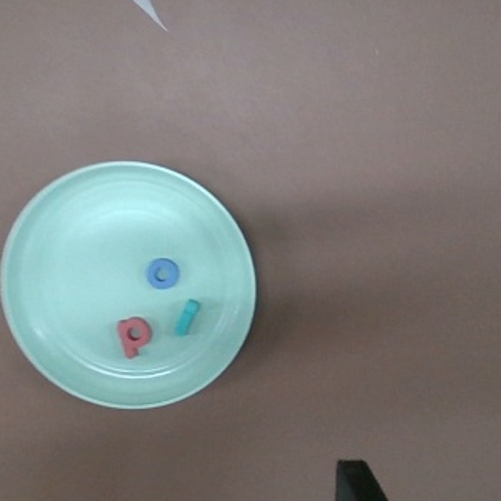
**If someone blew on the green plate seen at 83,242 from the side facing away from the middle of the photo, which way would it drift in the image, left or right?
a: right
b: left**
a

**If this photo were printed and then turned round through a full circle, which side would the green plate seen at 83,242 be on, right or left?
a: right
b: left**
b

